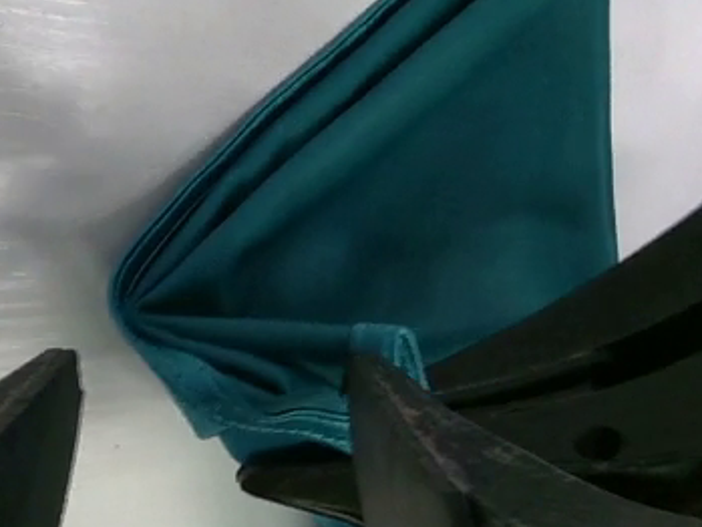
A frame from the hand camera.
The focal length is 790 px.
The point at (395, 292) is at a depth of 26.8 centimetres.
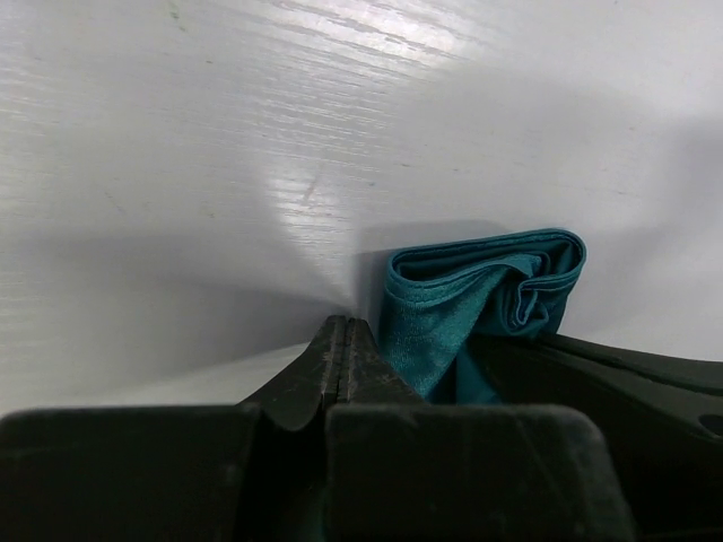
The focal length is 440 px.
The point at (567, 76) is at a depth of 13.9 centimetres.
